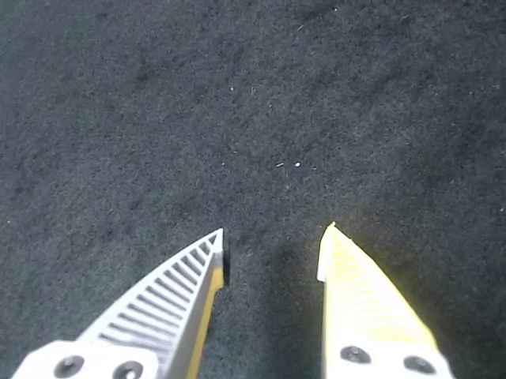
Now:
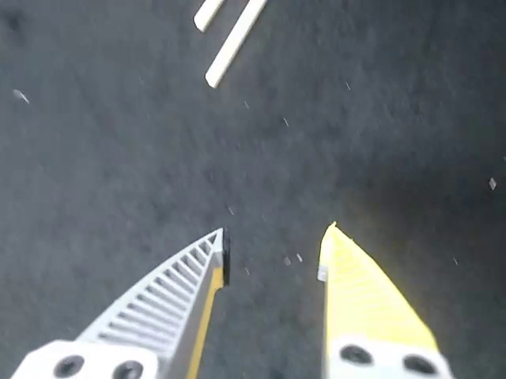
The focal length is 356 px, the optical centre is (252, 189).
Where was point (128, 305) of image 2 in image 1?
on the gripper
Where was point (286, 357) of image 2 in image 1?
[229, 310]
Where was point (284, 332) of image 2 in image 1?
[239, 272]
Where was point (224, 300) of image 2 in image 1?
[176, 208]
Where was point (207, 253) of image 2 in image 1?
on the gripper
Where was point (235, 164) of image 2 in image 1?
[253, 46]
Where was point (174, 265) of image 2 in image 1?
on the gripper
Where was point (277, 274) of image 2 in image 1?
[257, 190]
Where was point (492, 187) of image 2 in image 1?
out of view
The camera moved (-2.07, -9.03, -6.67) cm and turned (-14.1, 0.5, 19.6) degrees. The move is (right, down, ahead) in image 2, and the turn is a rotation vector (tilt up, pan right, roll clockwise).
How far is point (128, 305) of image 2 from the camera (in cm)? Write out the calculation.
Same point in image 1: it moves with the camera, so can't triangulate
Estimated depth ≈ 9.2 cm
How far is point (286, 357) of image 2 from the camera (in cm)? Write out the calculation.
Same point in image 1: (229, 310)
Lens distortion: small
Corrected for the turn = (229, 310) rotated by (14.1, -0.5, -19.6) degrees = (253, 221)
Shift in y = 221 - 357 = -136 px
Pixels from centre = 221 - 189 = 32 px
Depth = (focal length · move down - pixels from centre · move ahead) / shift = (356 · (-9.03) - 32 · (-6.67)) / (-136) = (-3214.68 - (-213.44)) / (-136) = -3001.24 / (-136) = 22.1 cm
